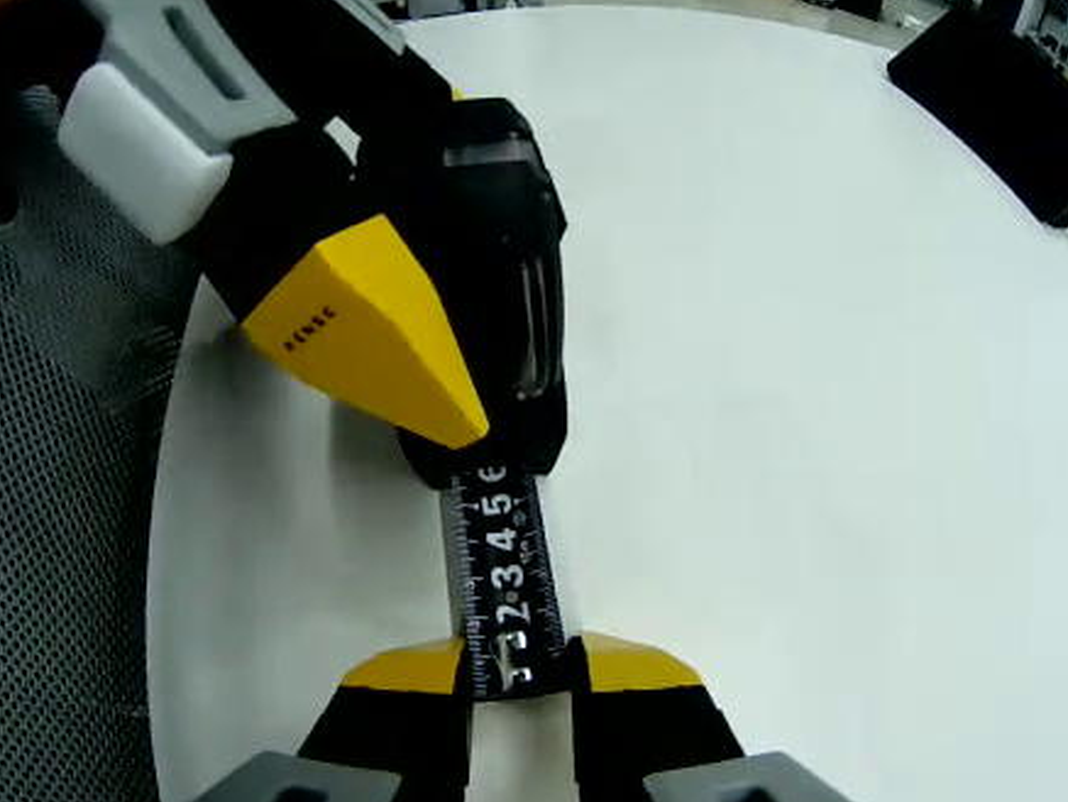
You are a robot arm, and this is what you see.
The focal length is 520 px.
distance from camera to the black tape measure @ [499, 563]:
124 mm
the black tape measure @ [499, 563] grip opening:
23 mm
